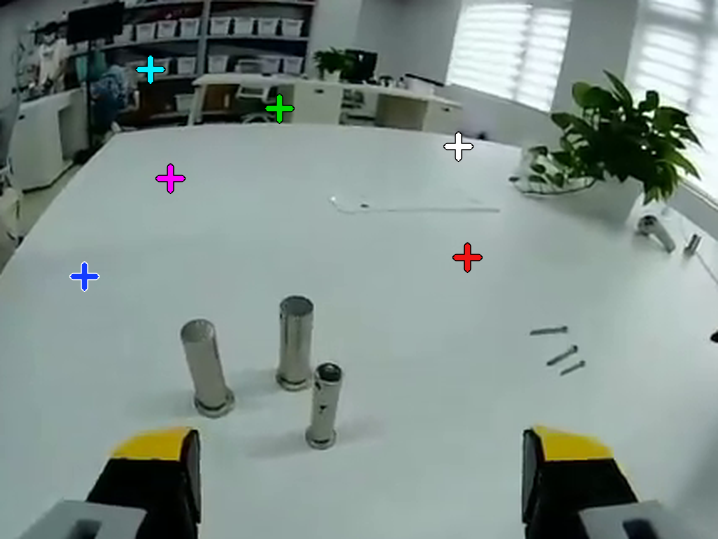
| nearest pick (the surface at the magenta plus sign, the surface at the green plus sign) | The surface at the magenta plus sign |
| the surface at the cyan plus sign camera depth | 3.6 meters |
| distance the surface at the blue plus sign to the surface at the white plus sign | 1.0 meters |
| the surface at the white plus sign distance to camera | 1.0 meters |
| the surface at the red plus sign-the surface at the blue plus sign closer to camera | The surface at the blue plus sign |
